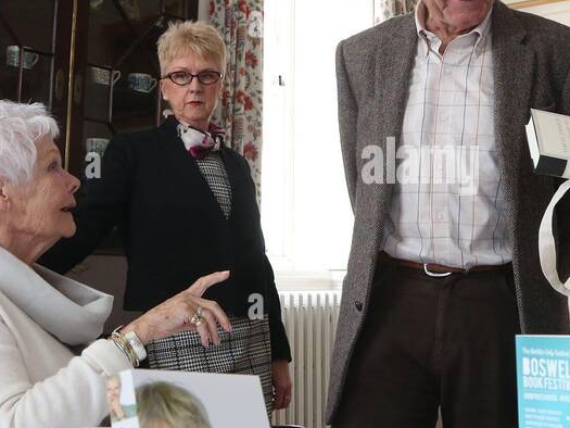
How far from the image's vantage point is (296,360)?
4.43 m

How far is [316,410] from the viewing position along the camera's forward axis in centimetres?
450

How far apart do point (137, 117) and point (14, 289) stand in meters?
1.98

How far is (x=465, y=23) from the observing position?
194cm

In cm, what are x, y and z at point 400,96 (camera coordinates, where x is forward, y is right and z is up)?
(196, 26, 26)

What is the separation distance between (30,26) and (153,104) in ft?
1.74

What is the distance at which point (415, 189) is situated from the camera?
1.83 meters

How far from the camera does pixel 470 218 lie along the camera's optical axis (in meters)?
1.81

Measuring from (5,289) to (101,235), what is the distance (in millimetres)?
1127

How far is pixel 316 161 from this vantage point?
5166 mm

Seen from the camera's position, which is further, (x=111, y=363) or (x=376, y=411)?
(x=376, y=411)

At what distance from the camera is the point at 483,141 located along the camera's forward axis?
6.18ft

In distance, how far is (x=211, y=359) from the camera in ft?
6.77

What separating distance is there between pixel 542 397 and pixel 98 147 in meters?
2.73

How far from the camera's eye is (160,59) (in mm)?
3083

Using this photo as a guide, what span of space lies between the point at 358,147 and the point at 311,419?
8.88ft

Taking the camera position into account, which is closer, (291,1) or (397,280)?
(397,280)

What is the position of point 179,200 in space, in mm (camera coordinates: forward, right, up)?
(2606, -295, 39)

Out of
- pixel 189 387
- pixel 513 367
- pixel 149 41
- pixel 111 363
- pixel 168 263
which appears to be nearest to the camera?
pixel 189 387

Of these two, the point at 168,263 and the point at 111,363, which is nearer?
the point at 111,363

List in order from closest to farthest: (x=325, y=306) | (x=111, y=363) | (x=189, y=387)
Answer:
(x=189, y=387), (x=111, y=363), (x=325, y=306)

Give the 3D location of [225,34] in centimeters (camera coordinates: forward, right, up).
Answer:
(411, -26, 82)

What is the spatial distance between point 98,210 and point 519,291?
133cm
